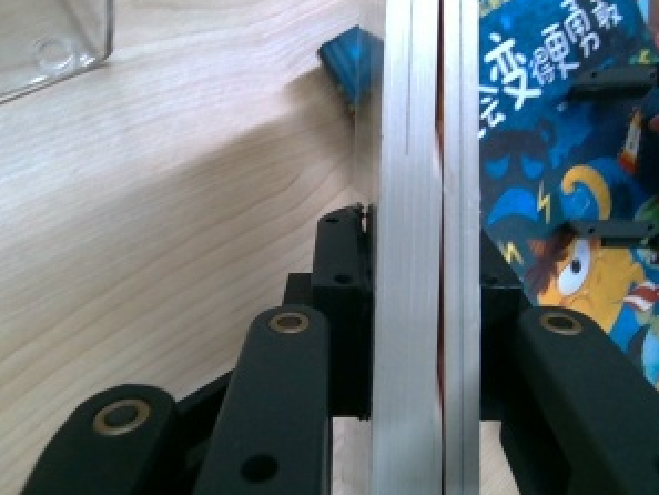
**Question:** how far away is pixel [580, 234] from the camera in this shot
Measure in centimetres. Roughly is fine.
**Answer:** 24

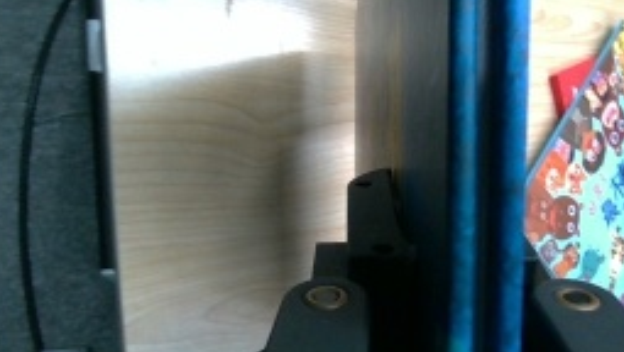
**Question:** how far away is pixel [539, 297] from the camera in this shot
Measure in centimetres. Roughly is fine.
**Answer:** 7

